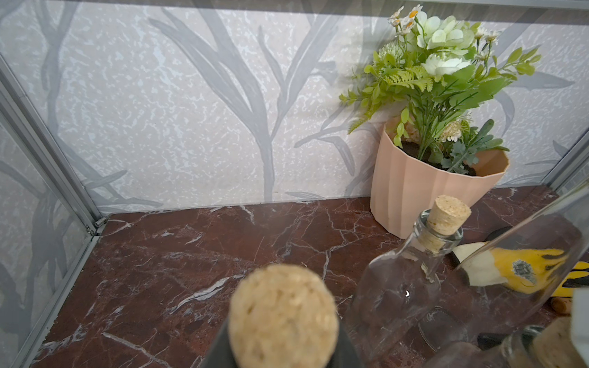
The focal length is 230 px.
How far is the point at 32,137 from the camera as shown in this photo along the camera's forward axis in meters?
0.357

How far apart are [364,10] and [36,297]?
69.9 cm

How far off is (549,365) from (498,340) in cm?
2.8

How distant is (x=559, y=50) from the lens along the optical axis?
48.5 cm

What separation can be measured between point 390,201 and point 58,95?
1.949ft

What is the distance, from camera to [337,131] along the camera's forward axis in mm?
501

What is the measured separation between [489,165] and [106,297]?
2.228 feet

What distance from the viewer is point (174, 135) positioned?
434mm

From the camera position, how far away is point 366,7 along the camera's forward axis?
375 millimetres

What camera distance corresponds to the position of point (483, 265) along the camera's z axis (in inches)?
10.78

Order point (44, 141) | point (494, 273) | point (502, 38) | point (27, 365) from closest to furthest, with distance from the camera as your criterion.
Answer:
point (494, 273) < point (27, 365) < point (44, 141) < point (502, 38)

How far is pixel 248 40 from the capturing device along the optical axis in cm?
36.9

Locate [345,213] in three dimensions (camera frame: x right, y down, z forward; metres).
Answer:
(0.114, 0.064, 0.539)

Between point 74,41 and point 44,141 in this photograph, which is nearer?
point 74,41

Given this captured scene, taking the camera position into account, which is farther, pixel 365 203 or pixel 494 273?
pixel 365 203

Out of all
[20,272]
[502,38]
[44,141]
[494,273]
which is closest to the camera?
[494,273]

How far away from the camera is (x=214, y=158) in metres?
0.479

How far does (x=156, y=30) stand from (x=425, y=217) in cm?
41.5

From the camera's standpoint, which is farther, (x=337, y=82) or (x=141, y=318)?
(x=337, y=82)

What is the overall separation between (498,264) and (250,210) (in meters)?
0.413

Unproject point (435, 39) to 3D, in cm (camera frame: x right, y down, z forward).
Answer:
(19.4, -18.6, 33.3)

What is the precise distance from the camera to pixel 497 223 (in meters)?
0.555

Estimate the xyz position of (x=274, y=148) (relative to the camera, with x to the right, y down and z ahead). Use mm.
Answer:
(-44, -71, 495)
